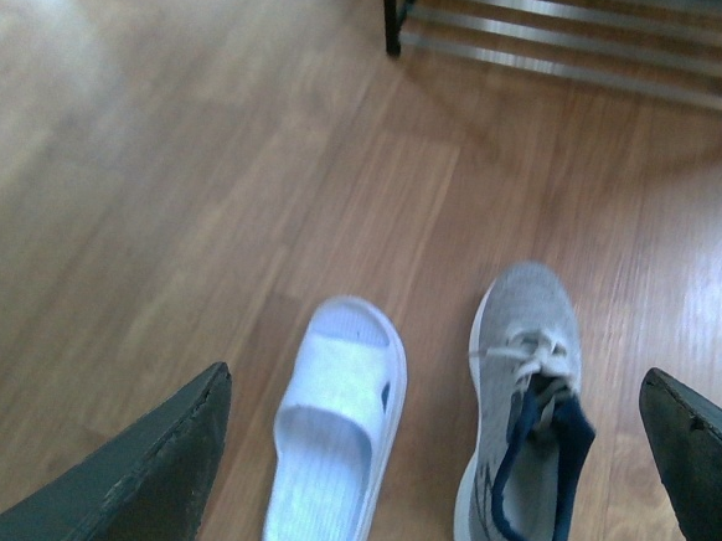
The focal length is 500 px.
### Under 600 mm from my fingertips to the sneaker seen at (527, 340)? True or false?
True.

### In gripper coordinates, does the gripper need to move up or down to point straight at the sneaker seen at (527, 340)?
Down.

